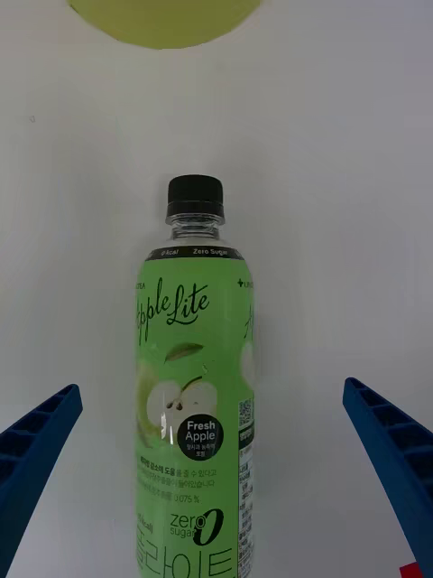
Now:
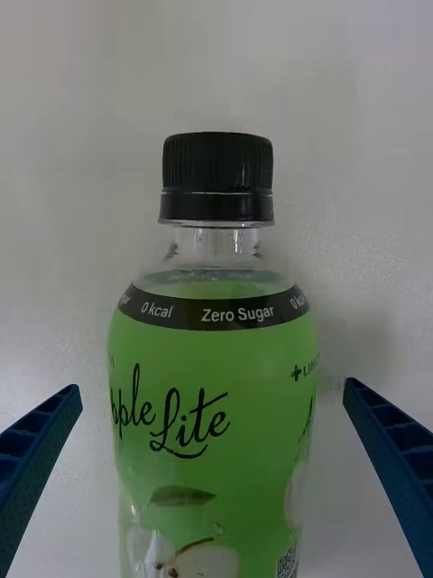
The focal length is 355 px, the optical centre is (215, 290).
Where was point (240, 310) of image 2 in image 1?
[211, 249]
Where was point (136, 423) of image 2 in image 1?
[158, 312]
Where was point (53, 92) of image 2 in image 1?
[98, 165]
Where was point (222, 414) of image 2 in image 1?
[205, 297]
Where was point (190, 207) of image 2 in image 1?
[184, 208]
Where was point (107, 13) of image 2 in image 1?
[131, 129]
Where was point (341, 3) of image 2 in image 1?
[250, 129]
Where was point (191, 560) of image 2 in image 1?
[190, 394]
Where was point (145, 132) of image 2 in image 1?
[150, 186]
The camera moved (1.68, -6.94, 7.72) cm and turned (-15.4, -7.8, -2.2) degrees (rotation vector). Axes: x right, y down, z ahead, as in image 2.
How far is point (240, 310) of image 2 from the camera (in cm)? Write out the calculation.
In image 1: (211, 249)
Lens distortion: small
Without the rotation = (211, 249) rotated by (15.4, 7.8, 2.2) degrees = (265, 147)
Disparity in y = 147 - 310 = -163 px
Pixels from centre = 147 - 290 = -143 px
Depth = (focal length · move down - pixels from centre · move ahead) / disparity = (355 · (-6.94) - (-143) · 7.72) / (-163) = (-2463.7 - (-1103.96)) / (-163) = -1359.74 / (-163) = 8.3 cm
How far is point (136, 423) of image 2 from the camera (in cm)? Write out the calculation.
In image 1: (158, 312)
Lens distortion: small
Without the rotation = (158, 312) rotated by (15.4, 7.8, 2.2) degrees = (207, 214)
Disparity in y = 214 - 423 = -209 px
Pixels from centre = 214 - 290 = -76 px
Depth = (focal length · move down - pixels from centre · move ahead) / disparity = (355 · (-6.94) - (-76) · 7.72) / (-209) = (-2463.7 - (-586.72)) / (-209) = -1876.98 / (-209) = 9.0 cm
